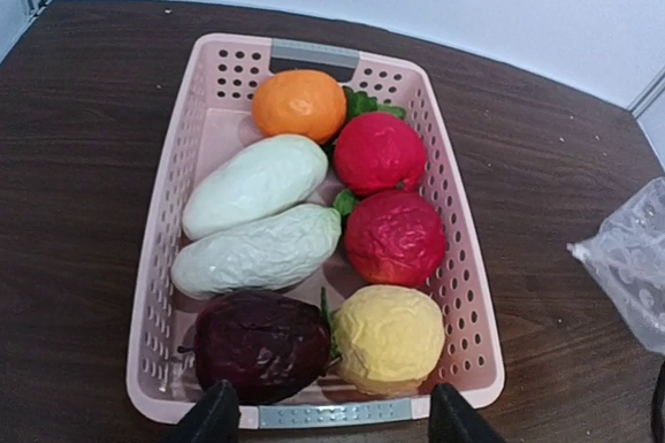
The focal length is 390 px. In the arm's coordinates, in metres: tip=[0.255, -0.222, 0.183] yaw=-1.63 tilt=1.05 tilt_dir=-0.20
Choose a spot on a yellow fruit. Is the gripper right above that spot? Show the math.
Yellow fruit: at (390, 334)
Spot straight below the gripper: (286, 417)
Error right in the picture ≈ 0.058 m
Error up in the picture ≈ 0.050 m
Picture right, in the arm's axes = (cos(yaw), sin(yaw)) = (cos(-1.63), sin(-1.63)) = (-0.059, -0.998)
Picture up, in the arm's axes = (-sin(yaw), cos(yaw)) = (0.998, -0.059)
Move = error right * picture right + error up * picture up = 0.058 * (-0.059, -0.998) + 0.050 * (0.998, -0.059) = (0.046, -0.061) m
New position = tip + move = (0.255, -0.222) + (0.046, -0.061) = (0.301, -0.283) m
Distance to move = sqrt(0.046^2 + (-0.061)^2) = 0.076 m
Lined up (within 0.02 m)? 0.076 >= 0.02, so no
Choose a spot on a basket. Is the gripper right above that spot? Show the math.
Basket: at (211, 127)
Spot straight below the gripper: (286, 417)
Error right in the picture ≈ -0.080 m
Error up in the picture ≈ 0.246 m
Picture right, in the arm's axes = (cos(yaw), sin(yaw)) = (cos(-1.63), sin(-1.63)) = (-0.059, -0.998)
Picture up, in the arm's axes = (-sin(yaw), cos(yaw)) = (0.998, -0.059)
Move = error right * picture right + error up * picture up = -0.080 * (-0.059, -0.998) + 0.246 * (0.998, -0.059) = (0.250, 0.065) m
New position = tip + move = (0.255, -0.222) + (0.250, 0.065) = (0.505, -0.157) m
Distance to move = sqrt(0.250^2 + 0.065^2) = 0.258 m
Lined up (within 0.02 m)? 0.258 >= 0.02, so no
